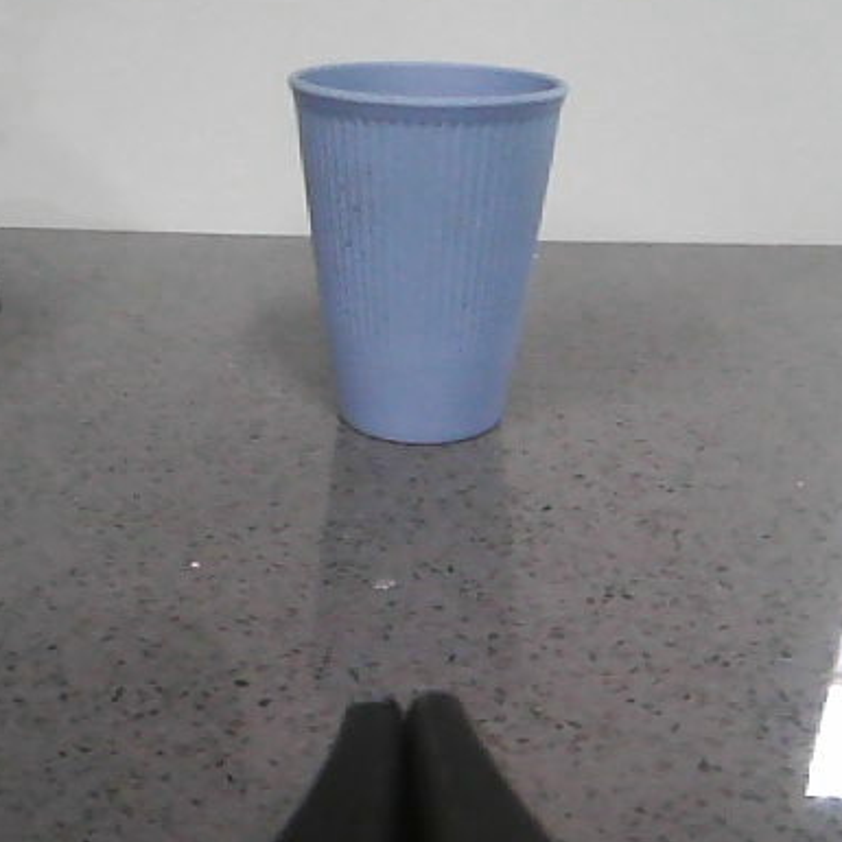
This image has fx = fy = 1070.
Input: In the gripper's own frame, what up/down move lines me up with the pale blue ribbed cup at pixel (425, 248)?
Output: 1.1 inches up.
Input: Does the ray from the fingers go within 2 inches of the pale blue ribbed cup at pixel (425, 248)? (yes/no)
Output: Yes.
